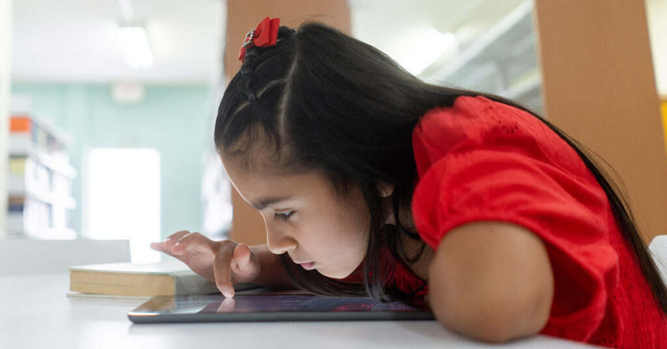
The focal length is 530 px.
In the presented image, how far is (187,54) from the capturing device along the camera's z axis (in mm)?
5633

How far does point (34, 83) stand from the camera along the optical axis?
636cm

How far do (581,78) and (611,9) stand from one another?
0.55 ft

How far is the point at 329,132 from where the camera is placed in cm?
57

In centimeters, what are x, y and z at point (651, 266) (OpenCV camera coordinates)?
(37, 11, 63)

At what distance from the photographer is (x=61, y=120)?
6461 millimetres

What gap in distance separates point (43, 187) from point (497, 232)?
4.94 meters

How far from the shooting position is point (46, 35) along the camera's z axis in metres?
5.00

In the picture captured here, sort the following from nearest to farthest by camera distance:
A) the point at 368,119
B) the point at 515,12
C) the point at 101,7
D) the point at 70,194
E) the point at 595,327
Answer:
the point at 595,327, the point at 368,119, the point at 515,12, the point at 101,7, the point at 70,194

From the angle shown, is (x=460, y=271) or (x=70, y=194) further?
(x=70, y=194)

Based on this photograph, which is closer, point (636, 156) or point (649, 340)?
point (649, 340)

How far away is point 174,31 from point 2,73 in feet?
6.00

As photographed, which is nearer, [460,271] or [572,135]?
[460,271]

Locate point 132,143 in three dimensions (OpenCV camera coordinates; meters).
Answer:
(-2.49, -0.38, 6.61)

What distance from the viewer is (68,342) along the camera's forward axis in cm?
35

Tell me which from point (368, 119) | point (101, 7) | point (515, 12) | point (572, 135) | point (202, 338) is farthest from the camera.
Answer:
point (101, 7)

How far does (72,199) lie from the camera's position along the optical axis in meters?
6.07

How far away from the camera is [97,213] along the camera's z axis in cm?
652

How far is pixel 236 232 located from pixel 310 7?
1.90 feet

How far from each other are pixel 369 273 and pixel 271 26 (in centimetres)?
34

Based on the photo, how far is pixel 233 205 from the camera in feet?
4.17

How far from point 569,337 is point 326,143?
295mm

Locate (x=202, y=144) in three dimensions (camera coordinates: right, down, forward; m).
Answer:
(-1.68, -0.39, 6.84)
